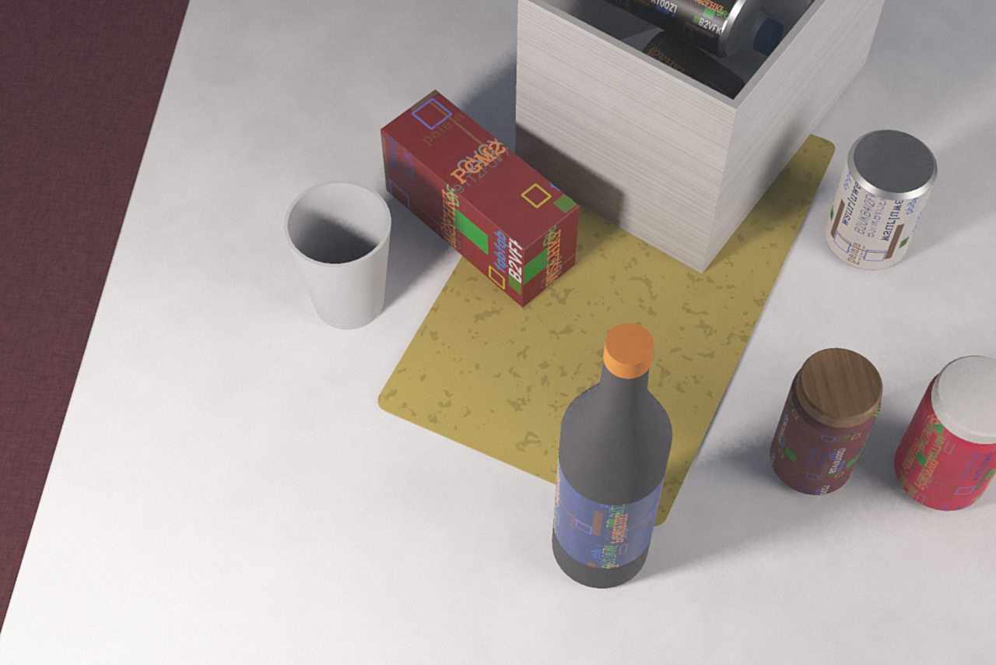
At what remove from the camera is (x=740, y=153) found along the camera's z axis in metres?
1.206

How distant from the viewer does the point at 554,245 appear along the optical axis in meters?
1.257

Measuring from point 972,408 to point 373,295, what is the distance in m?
0.483

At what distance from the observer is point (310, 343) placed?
1.278m

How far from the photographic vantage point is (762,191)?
134.9cm

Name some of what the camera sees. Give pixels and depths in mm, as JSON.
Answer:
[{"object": "cup", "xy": [340, 238], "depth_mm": 1277}, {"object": "jar", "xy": [825, 420], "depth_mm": 1103}]

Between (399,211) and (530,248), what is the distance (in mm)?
175

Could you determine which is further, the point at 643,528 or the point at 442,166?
the point at 442,166

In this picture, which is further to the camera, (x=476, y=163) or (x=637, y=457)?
(x=476, y=163)

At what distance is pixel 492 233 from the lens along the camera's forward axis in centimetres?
124.6

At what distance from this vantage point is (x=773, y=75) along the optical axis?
1168mm

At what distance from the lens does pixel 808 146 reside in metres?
1.388

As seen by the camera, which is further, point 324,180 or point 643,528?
point 324,180

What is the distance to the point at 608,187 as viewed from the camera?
1305mm

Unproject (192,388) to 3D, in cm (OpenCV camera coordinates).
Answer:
(-25.5, 4.6, 125.5)

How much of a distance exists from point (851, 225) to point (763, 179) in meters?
0.094

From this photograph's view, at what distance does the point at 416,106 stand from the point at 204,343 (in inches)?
10.75

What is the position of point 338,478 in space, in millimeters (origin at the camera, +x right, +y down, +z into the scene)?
(-128, 118, 1211)
